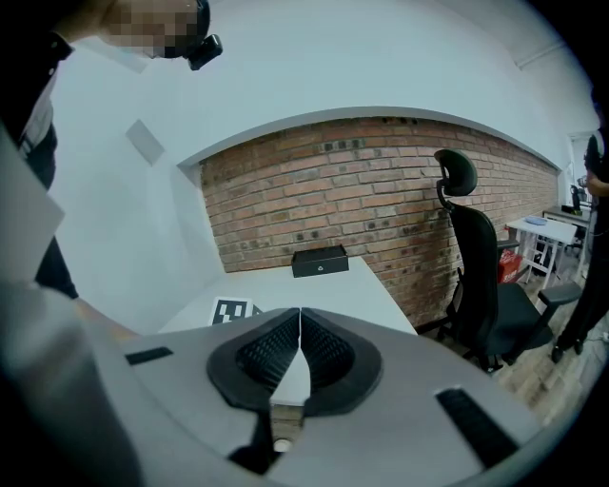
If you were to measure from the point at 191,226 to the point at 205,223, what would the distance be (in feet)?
0.315

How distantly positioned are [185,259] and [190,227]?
0.165 m

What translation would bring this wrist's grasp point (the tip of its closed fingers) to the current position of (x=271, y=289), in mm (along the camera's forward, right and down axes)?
(460, -123, 148)

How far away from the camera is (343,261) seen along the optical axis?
23.03 inches

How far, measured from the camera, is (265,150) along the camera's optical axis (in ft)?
2.085

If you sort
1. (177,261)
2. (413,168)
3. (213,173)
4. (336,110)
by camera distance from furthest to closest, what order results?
(213,173), (413,168), (177,261), (336,110)

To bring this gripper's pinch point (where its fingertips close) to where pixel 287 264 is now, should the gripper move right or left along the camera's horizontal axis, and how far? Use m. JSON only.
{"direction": "left", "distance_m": 0.076}

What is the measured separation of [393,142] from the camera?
565mm

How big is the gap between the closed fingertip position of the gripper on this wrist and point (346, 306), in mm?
346

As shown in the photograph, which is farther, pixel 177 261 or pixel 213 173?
pixel 213 173

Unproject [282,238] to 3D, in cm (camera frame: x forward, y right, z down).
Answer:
(73.5, -10.9, -1.3)

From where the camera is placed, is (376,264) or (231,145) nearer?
(231,145)

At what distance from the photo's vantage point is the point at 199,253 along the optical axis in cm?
66.6

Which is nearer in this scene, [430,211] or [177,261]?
[177,261]

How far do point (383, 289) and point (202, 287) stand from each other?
825 millimetres

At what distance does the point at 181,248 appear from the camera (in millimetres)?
566

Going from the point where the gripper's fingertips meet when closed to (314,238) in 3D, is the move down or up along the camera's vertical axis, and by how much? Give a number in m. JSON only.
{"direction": "up", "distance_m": 0.066}

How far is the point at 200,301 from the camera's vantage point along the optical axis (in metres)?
0.534

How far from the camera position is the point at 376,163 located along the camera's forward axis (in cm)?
60.3

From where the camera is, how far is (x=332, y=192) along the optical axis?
2.162 feet

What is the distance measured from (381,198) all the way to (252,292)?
2.420 ft

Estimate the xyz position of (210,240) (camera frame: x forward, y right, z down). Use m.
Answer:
(0.756, -0.540, -0.004)

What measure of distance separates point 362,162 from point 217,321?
0.778 meters

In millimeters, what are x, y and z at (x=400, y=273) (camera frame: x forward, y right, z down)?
(723, 557, 188)

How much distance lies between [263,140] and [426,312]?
4.900ft

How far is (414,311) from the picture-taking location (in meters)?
0.778

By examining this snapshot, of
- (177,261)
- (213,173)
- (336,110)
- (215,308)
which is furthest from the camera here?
(213,173)
